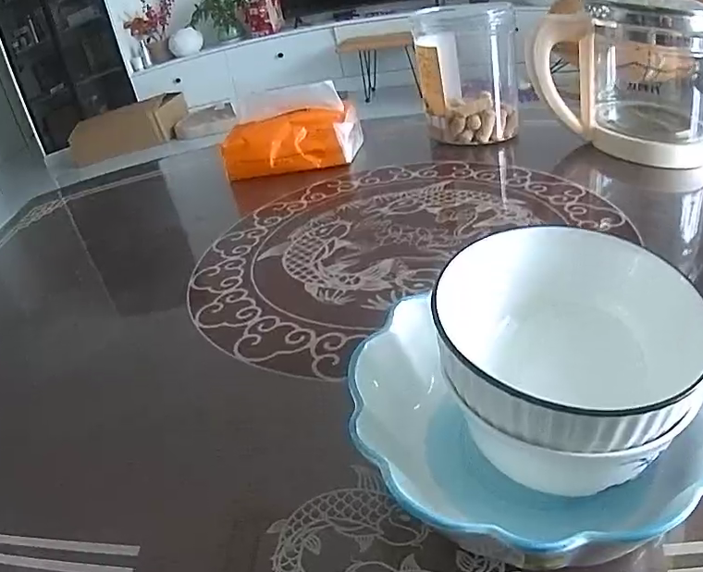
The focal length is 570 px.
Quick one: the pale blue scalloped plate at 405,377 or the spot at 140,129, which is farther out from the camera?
The spot at 140,129.
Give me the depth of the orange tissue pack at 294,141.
60.5 centimeters.
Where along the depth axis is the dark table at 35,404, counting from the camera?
37.0 centimeters.
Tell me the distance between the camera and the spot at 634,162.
53.4 centimeters.
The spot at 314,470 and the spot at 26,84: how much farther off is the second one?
275.7 centimeters.
